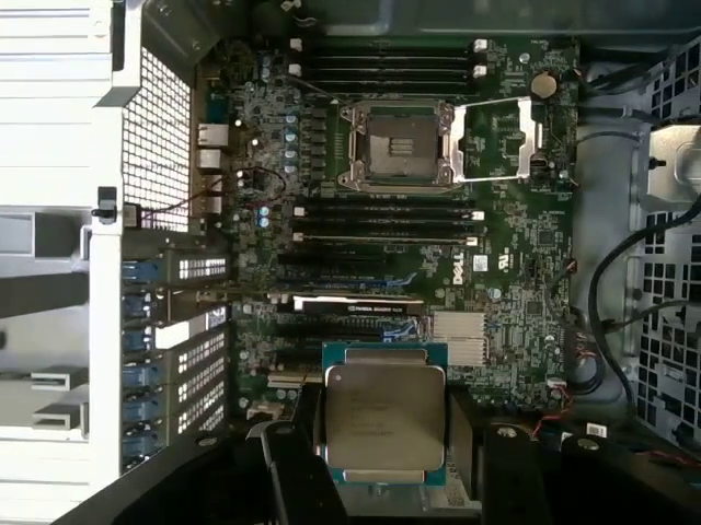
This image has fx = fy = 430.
Taking depth into account, the surface at (443, 83) and the cpu at (385, 421) are 0.296 m apart.
Taking depth into account, the surface at (397, 351) and the surface at (595, 354) are 0.269 m apart.
Taking depth into account, the surface at (564, 378) and the surface at (554, 104) are 0.229 m apart.
Taking depth into account, the surface at (37, 151) and the surface at (186, 189) are 0.187 m apart.
Of the pair the surface at (397, 351) and the surface at (564, 378), the one farther out is the surface at (564, 378).
Looking through the camera, the cpu at (385, 421) is about 0.155 m away.
The depth of the surface at (443, 83) is 0.356 m.
